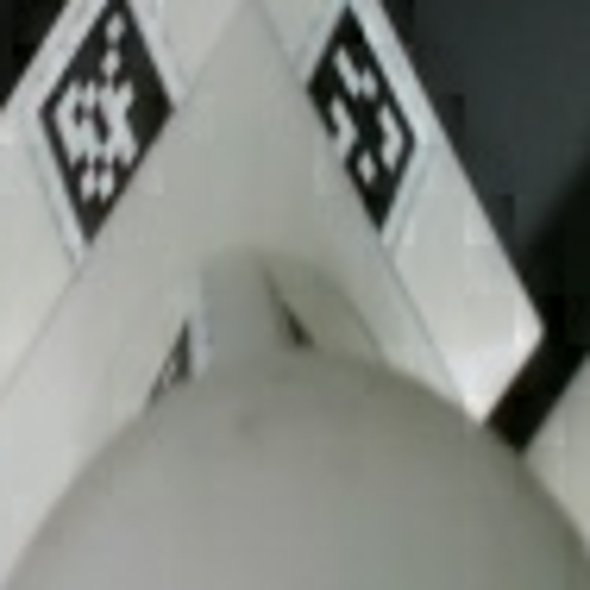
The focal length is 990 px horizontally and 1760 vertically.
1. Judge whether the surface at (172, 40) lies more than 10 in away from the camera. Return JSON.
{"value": false}
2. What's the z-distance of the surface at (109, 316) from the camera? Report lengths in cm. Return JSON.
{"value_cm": 15.2}
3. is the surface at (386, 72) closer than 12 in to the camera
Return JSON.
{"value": true}
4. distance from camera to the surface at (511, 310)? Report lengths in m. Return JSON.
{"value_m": 0.191}
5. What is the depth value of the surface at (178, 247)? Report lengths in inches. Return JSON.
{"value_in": 6.0}
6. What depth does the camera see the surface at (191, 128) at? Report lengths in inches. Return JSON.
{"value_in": 6.0}
